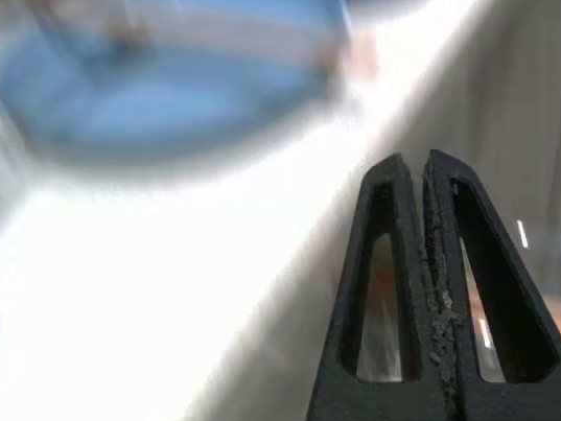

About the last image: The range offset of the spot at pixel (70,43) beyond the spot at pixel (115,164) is 60 mm.
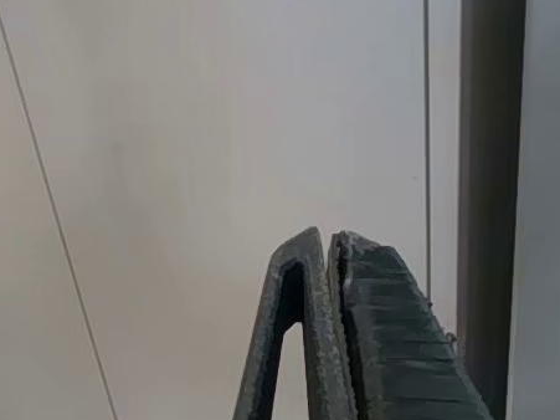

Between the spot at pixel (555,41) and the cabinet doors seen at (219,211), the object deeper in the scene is the cabinet doors seen at (219,211).
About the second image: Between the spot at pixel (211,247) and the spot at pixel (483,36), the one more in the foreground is the spot at pixel (483,36).
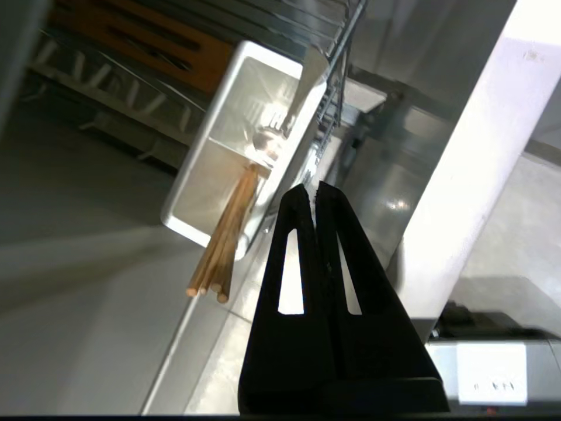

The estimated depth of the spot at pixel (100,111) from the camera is 394 mm.
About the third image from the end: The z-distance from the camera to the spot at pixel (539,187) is 712 mm.
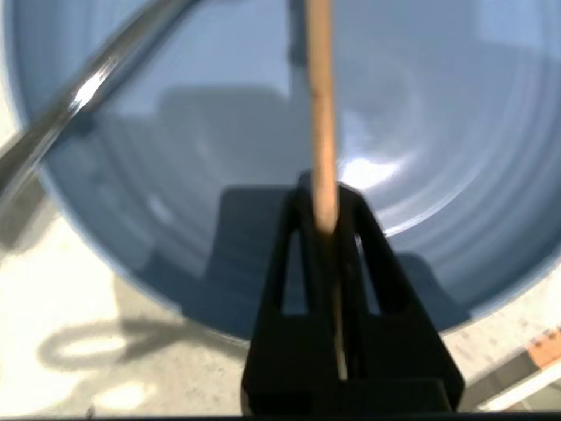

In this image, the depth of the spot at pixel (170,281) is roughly 129 mm.
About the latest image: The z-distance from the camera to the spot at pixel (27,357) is 159 mm.
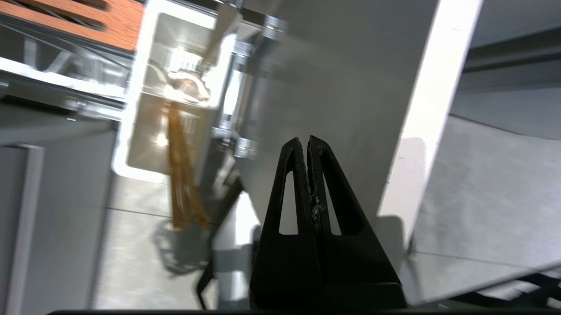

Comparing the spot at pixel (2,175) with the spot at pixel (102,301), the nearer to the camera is the spot at pixel (2,175).
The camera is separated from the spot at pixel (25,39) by 312 mm.
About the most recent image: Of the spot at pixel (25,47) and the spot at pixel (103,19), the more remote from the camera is the spot at pixel (25,47).
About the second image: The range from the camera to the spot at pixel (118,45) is 529 mm.
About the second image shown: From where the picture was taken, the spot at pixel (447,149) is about 464 mm away.
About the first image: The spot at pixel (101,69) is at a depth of 359 mm.
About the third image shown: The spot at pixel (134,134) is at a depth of 405 mm.
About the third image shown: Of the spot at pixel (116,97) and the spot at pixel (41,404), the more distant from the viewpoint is the spot at pixel (116,97).
